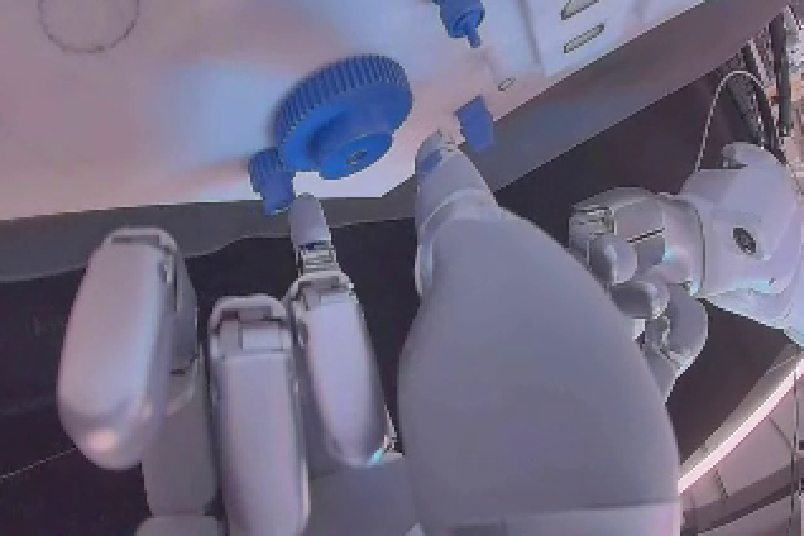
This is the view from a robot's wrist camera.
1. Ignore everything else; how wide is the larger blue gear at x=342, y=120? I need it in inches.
2.2 in
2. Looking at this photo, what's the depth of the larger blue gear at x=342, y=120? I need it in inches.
4.9 in
